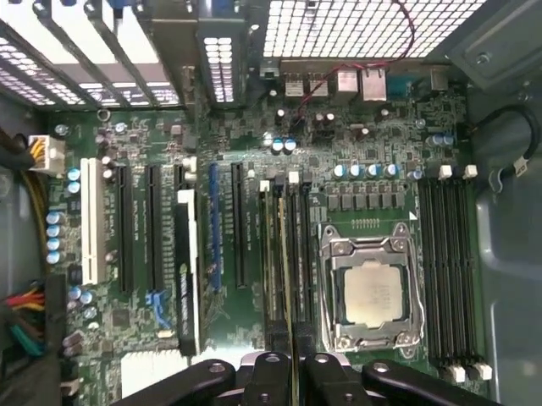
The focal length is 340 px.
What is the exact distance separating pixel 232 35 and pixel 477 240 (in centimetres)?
23.7

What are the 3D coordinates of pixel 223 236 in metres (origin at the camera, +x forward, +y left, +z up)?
(0.247, 0.034, -0.022)

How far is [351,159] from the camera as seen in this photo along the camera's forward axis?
10.14 inches

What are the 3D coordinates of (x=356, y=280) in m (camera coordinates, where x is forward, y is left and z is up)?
(0.246, -0.063, -0.054)

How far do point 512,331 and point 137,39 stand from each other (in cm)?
29.9

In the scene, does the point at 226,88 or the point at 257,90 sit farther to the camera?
the point at 257,90

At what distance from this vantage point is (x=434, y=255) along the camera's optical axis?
0.847 ft

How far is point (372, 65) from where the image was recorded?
0.231 metres

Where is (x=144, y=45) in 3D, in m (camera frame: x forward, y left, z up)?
(0.164, 0.062, 0.080)

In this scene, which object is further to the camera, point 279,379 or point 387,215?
point 387,215

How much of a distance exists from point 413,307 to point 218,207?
0.543 feet

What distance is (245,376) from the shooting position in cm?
10.6

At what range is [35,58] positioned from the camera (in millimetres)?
169

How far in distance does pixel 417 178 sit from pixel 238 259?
148 millimetres

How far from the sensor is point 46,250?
0.758ft

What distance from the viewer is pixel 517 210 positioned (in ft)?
0.753

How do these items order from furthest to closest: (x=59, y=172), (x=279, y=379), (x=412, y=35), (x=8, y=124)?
(x=59, y=172) → (x=8, y=124) → (x=412, y=35) → (x=279, y=379)

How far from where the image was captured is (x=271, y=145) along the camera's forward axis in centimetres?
25.3

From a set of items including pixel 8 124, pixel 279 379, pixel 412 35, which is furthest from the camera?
pixel 8 124

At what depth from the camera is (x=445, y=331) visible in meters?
0.253

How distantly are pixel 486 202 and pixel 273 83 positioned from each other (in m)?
0.188

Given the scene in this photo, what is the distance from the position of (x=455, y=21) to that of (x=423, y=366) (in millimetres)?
236

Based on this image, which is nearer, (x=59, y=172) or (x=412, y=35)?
(x=412, y=35)
